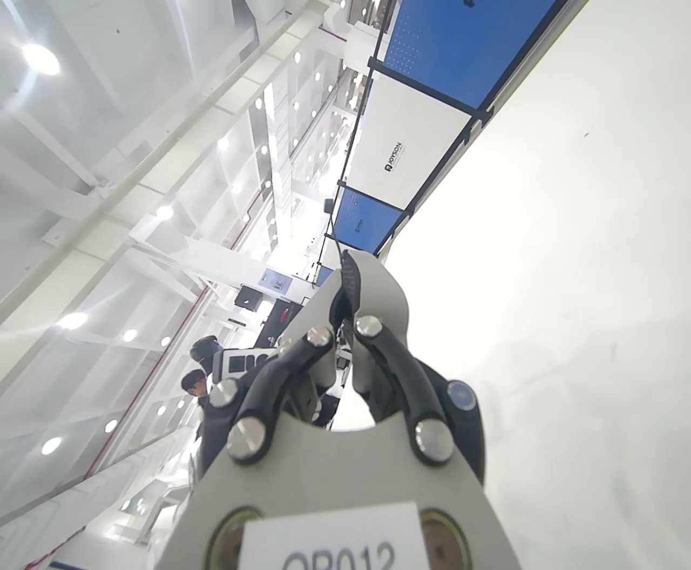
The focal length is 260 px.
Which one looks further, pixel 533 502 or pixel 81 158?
pixel 81 158

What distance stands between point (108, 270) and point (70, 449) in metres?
4.950

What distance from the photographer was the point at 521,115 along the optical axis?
1.053 feet

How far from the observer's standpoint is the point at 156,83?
5.479m

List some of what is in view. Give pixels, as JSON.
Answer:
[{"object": "zip tie", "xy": [329, 207]}]

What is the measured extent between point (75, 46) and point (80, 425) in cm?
817.9

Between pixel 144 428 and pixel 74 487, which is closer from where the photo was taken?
pixel 74 487

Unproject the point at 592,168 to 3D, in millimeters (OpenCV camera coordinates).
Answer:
(186, -80, 188)

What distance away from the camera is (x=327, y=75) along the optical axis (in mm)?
9396

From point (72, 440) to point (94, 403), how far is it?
0.899m

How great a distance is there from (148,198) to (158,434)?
7.339m

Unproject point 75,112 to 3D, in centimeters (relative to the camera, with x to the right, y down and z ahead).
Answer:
(-509.6, -293.9, 438.6)

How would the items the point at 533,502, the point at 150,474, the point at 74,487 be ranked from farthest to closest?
the point at 150,474
the point at 74,487
the point at 533,502

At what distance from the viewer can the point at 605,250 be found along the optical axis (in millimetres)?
156

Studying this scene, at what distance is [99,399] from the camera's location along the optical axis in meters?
6.195

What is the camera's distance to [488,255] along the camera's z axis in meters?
0.272

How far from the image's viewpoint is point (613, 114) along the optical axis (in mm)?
189

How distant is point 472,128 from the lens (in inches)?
90.28
